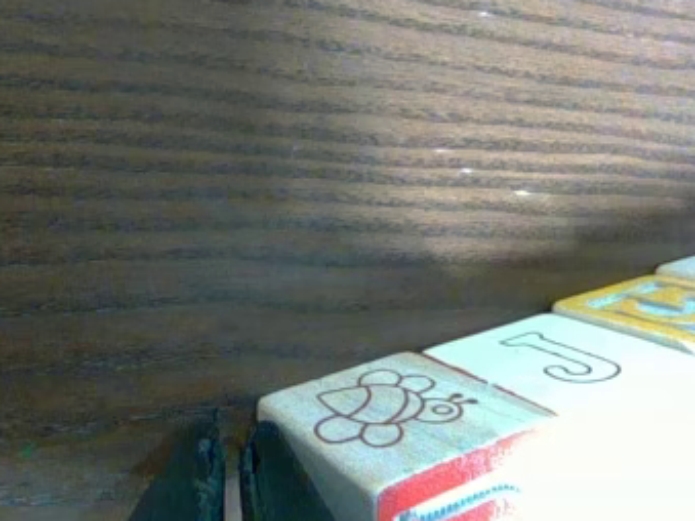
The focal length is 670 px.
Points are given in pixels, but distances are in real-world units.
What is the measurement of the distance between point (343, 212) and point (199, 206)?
0.024 meters

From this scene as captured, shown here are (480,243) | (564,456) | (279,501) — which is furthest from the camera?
(480,243)

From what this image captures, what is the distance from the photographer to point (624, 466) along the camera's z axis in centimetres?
10.0

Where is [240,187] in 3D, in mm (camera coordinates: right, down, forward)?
(-15, -10, 94)

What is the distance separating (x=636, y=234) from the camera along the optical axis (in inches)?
5.68

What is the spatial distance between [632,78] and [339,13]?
0.067 m

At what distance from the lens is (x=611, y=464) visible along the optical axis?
0.323ft

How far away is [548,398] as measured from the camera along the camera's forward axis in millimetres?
97

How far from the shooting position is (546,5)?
12.2 centimetres

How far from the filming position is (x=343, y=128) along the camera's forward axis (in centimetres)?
10.2

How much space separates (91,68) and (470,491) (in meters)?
0.070

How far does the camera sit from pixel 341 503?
0.270 feet

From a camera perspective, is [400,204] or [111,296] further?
[400,204]

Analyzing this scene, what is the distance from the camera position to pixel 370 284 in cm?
10.9

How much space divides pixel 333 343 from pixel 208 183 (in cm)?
3.3

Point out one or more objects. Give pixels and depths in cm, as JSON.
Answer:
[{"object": "red-faced block", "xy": [423, 478], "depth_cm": 8.1}]

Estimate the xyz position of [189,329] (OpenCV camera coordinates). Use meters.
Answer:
(-0.022, 0.010, 0.093)

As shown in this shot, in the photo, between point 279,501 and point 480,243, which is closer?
point 279,501
